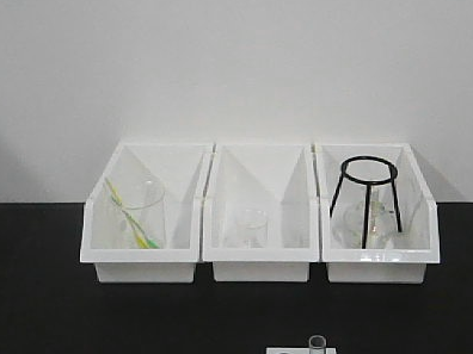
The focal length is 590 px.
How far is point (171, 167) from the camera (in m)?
0.959
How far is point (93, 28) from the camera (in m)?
0.882
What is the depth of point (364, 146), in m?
0.947
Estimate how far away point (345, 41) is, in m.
0.885
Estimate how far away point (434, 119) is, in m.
0.938
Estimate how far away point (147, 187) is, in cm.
96.6
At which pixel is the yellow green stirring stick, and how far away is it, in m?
(140, 234), 0.863 m
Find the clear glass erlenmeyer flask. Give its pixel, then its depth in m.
(369, 223), 0.872 m
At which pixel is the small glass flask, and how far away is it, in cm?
(251, 233), 89.7 cm
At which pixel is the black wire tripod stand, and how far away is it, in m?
(345, 177), 0.954 m
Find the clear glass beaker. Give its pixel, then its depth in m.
(146, 198), 0.971 m
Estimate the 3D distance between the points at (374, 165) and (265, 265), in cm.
27.1
